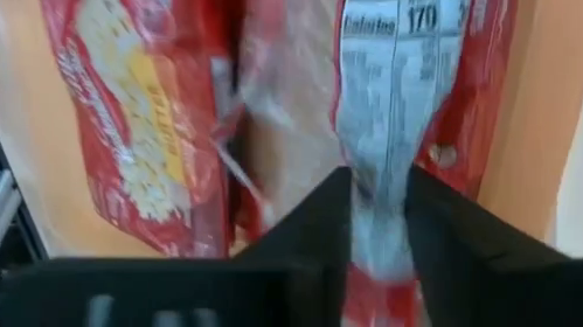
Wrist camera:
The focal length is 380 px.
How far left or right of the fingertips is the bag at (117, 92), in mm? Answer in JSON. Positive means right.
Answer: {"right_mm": -107}
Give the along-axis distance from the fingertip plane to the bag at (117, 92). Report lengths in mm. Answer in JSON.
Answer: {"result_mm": 57}
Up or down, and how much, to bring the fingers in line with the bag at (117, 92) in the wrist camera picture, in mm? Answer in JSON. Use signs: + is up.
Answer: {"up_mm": 10}
